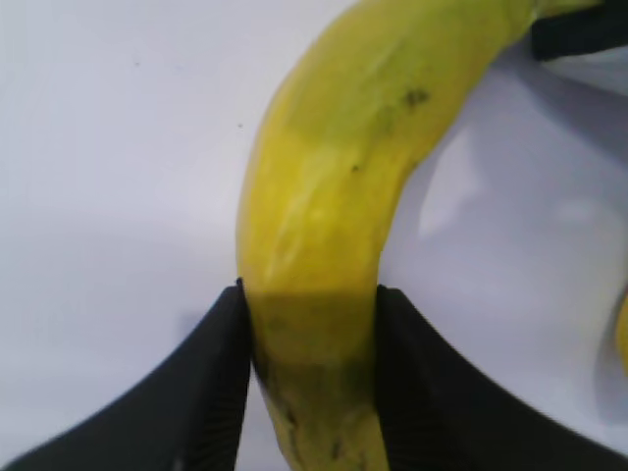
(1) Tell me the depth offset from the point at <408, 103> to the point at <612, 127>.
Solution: Approx. 69 mm
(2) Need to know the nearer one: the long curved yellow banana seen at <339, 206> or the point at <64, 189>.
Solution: The long curved yellow banana seen at <339, 206>
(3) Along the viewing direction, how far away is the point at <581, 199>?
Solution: Approx. 167 mm
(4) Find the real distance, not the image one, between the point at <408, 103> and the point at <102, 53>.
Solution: Approx. 75 mm
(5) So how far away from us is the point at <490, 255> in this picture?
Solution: Approx. 164 mm
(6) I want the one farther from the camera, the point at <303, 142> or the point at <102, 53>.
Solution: The point at <102, 53>
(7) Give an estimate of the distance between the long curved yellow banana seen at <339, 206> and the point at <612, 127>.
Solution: Approx. 121 mm
